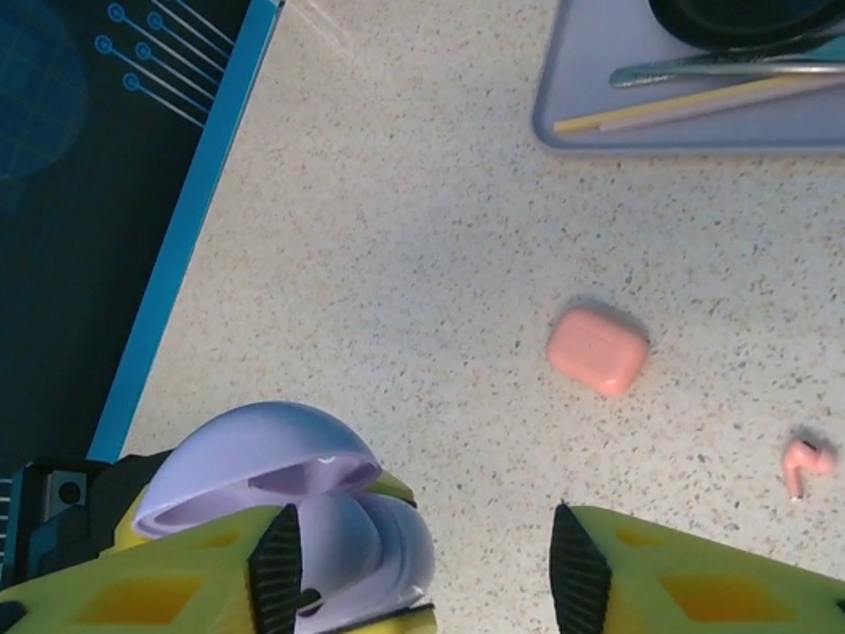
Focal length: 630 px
- Wider than 0.09m? I mean the closed pink case at (597, 349).
- No
- Which is closer to where the photo was taken from, the pink earbud at (808, 463) or the closed pink case at (597, 349)?
- The pink earbud
